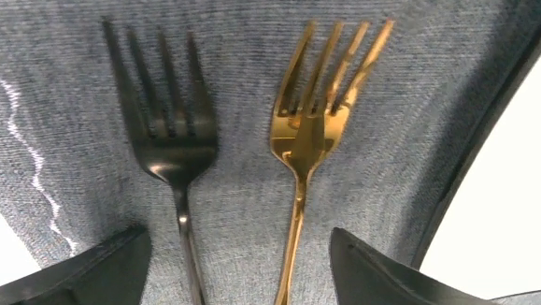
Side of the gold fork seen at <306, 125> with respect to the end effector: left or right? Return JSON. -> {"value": "right"}
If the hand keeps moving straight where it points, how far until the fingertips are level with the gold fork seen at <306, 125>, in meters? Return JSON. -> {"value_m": 0.006}
